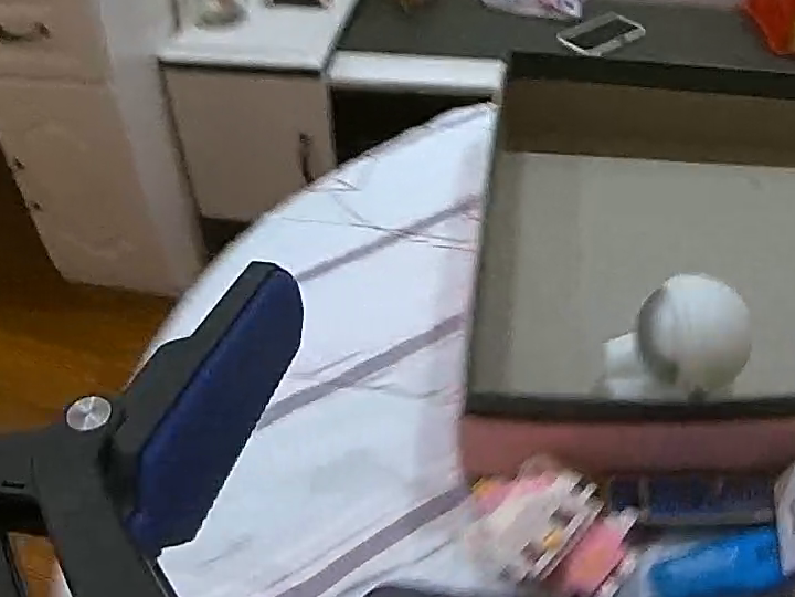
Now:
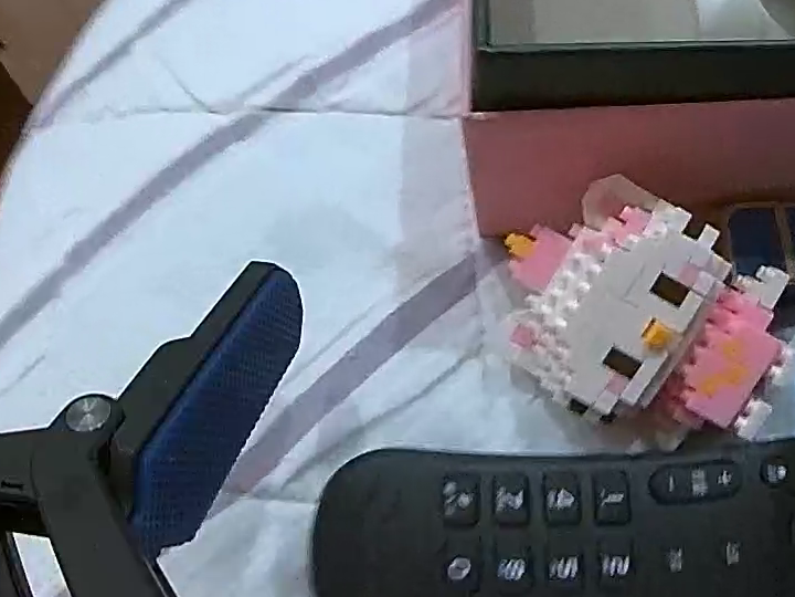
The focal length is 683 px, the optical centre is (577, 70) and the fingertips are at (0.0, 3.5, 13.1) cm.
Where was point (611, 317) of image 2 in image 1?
[529, 528]
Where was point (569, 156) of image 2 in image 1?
[516, 442]
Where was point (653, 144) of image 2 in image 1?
[565, 440]
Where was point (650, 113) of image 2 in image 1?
[563, 426]
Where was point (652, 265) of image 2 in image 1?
[555, 502]
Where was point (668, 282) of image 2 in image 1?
[561, 512]
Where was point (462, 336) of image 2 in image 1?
[446, 531]
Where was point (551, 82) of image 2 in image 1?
[506, 406]
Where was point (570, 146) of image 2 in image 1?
[516, 437]
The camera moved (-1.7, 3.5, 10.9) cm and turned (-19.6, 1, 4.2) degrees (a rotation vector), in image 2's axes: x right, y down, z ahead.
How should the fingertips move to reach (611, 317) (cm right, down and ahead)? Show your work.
In image 1: (529, 528)
Lens distortion: too large to triangulate
Depth ~ 11.5 cm
Right of the camera ~ 0.6 cm
Down from the camera ~ 4.4 cm
Offset = (right, down, depth) - fingertips = (0.6, 4.4, 11.5) - (0.0, 3.5, 13.1) = (0.6, 0.9, -1.6) cm
Would the fingertips close on that exact spot? yes
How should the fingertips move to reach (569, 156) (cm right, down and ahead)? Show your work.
In image 1: (516, 442)
Lens distortion: too large to triangulate
Depth ~ 13.4 cm
Right of the camera = (x - centre x) * depth / focal length = (569 - 577) * 13.4 / 683 = -0.2 cm
Down from the camera = (y - centre y) * depth / focal length = (156 - 70) * 13.4 / 683 = 1.7 cm
Offset = (right, down, depth) - fingertips = (-0.2, 1.7, 13.4) - (0.0, 3.5, 13.1) = (-0.2, -1.8, 0.3) cm
Would the fingertips close on that exact spot? maybe
